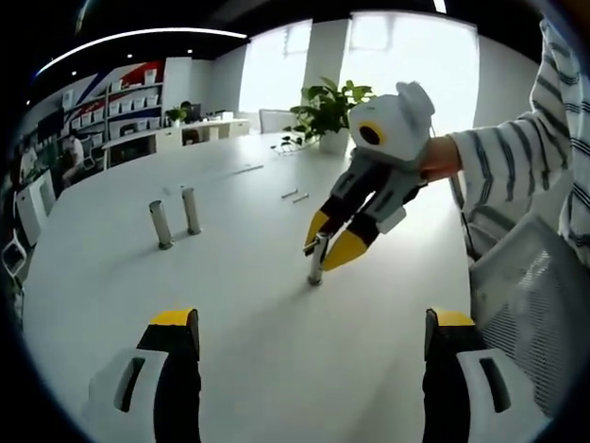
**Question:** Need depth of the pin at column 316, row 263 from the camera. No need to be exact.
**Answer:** 20 centimeters

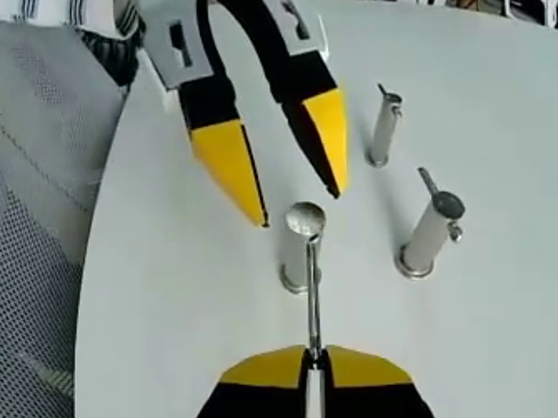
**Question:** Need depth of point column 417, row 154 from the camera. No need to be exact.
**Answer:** 29 centimeters

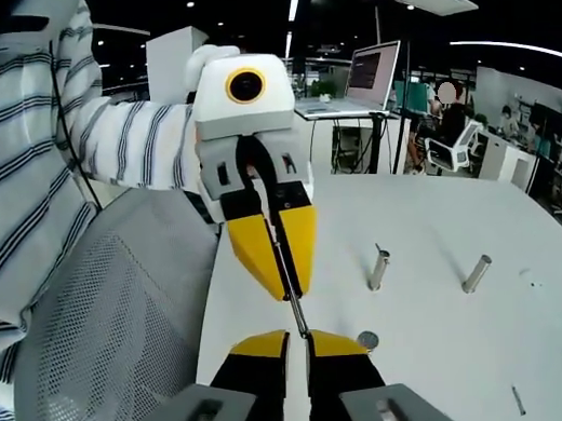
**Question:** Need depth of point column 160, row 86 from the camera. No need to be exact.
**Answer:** 329 centimeters

